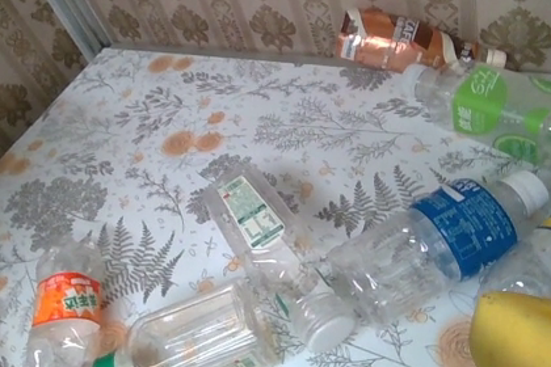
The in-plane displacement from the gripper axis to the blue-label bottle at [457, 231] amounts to 17 centimeters to the right and 14 centimeters down.
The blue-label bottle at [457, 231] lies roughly 30 centimeters from the fingertips.
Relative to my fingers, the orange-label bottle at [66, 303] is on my left.
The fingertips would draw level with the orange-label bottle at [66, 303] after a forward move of 26 centimeters.
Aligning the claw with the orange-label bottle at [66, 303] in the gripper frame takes 12 centimeters to the left and 25 centimeters down.
